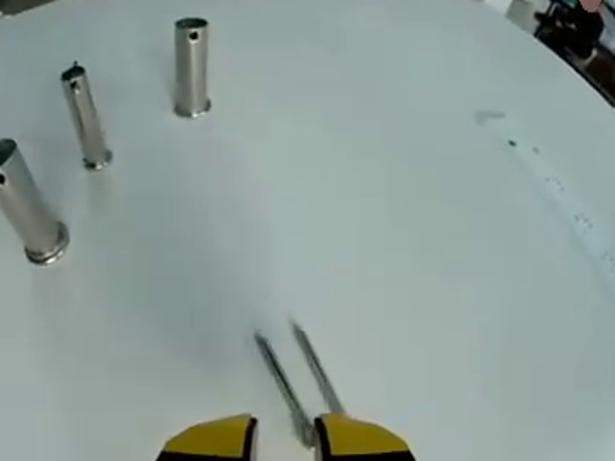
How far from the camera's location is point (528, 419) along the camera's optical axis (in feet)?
0.48

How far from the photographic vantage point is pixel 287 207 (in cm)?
19.2

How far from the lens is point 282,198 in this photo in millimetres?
195

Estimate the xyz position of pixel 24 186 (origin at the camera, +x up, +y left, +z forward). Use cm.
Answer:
(2.0, 11.2, 11.3)

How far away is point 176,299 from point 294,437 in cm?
7.8

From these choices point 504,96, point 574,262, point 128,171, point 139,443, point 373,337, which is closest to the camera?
point 139,443

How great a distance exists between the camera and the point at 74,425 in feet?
0.35

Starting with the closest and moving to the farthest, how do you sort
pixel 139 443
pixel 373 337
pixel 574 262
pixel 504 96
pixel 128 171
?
pixel 139 443, pixel 373 337, pixel 128 171, pixel 574 262, pixel 504 96

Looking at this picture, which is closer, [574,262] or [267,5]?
[574,262]

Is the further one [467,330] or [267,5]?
[267,5]

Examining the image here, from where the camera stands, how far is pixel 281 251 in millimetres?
175

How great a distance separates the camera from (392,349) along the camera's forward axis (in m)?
0.16

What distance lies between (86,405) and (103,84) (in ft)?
0.76

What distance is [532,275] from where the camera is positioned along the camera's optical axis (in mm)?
203

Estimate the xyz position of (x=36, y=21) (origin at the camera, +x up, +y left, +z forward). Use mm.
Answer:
(280, 331, 307)

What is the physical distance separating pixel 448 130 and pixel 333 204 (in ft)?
0.47

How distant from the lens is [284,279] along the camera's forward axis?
0.547ft

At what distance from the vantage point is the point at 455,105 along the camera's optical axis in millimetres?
306

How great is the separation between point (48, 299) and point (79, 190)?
6.8cm

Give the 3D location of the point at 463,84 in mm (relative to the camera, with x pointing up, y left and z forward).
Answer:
(157, -170, 341)

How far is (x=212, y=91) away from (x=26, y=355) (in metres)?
0.21

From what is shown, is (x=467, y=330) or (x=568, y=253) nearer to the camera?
(x=467, y=330)

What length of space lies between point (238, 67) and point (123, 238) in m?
0.18
